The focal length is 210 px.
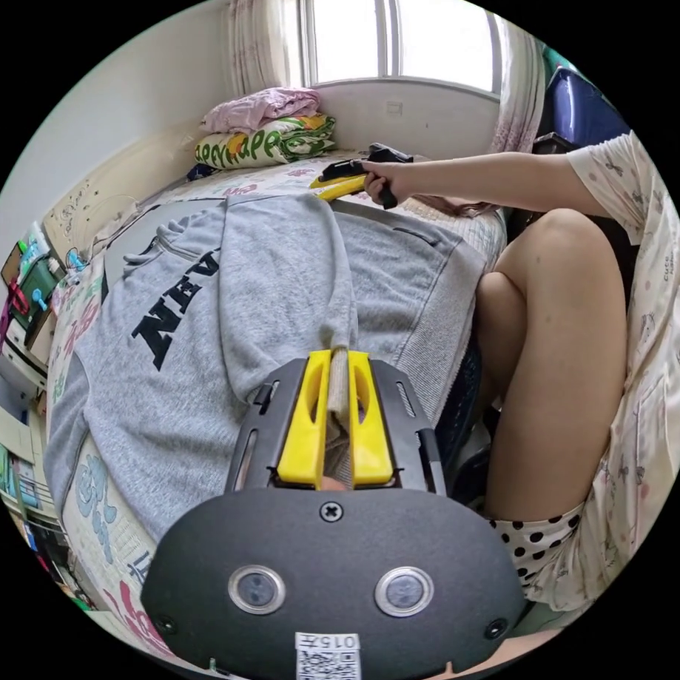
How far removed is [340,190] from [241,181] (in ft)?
2.839

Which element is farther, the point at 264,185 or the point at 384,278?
the point at 264,185

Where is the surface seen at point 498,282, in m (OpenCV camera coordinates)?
(0.307, -0.115, 0.327)

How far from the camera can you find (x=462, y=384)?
0.837ft

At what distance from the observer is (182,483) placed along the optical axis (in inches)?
6.36

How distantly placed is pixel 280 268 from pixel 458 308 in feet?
0.980

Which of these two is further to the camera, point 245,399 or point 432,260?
point 432,260

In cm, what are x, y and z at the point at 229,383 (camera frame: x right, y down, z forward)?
(-13.2, 5.1, 22.3)

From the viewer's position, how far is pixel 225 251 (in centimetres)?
37.4

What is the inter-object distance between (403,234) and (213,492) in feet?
1.645

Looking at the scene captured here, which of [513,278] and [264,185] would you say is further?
[264,185]

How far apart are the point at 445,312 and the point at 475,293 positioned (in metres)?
0.130

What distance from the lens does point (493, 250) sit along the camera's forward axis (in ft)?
1.577

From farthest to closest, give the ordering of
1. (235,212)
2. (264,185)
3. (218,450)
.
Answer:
(264,185) → (235,212) → (218,450)

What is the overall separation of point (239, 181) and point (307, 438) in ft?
4.497

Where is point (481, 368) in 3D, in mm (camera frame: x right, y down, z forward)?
(223, 43, 281)

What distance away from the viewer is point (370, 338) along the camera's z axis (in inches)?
9.84

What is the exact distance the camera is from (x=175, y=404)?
0.214 meters

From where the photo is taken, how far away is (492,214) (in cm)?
57.9

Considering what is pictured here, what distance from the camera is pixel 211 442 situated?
0.608ft

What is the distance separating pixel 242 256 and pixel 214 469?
1.184ft

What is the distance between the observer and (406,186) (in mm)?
347

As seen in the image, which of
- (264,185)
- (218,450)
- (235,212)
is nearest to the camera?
(218,450)
